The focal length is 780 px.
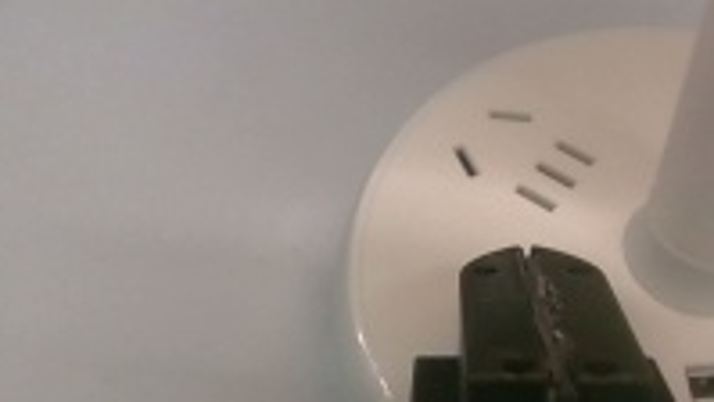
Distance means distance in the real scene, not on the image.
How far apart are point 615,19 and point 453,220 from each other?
104 mm

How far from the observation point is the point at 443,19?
21.1 cm

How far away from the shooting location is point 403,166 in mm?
141

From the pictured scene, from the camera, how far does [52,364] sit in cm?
15.6

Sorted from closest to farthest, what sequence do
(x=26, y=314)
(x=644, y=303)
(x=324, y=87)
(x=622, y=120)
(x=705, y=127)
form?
1. (x=705, y=127)
2. (x=644, y=303)
3. (x=622, y=120)
4. (x=26, y=314)
5. (x=324, y=87)

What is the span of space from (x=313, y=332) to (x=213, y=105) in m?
0.069

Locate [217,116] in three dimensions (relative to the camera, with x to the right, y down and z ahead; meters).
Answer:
(-0.033, -0.020, 0.195)

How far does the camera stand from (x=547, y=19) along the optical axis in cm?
20.8

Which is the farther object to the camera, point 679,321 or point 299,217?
point 299,217

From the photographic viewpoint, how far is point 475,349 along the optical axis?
0.264 feet

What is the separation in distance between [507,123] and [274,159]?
6.2 cm

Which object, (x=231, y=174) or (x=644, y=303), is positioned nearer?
(x=644, y=303)

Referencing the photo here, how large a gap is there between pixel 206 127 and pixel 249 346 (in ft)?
0.201

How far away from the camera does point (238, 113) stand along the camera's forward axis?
0.195m

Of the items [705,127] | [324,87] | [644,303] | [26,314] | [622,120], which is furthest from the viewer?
[324,87]

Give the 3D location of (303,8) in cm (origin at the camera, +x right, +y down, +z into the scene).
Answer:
(-1.4, -5.1, 21.7)

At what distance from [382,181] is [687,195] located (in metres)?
0.054

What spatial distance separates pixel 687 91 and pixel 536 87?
0.171 feet

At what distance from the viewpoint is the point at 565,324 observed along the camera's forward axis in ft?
0.277

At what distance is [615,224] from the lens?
0.127 meters

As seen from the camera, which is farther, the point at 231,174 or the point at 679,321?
the point at 231,174

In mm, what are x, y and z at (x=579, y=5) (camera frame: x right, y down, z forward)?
(60, -53, 211)

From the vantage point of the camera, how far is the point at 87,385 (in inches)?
5.99
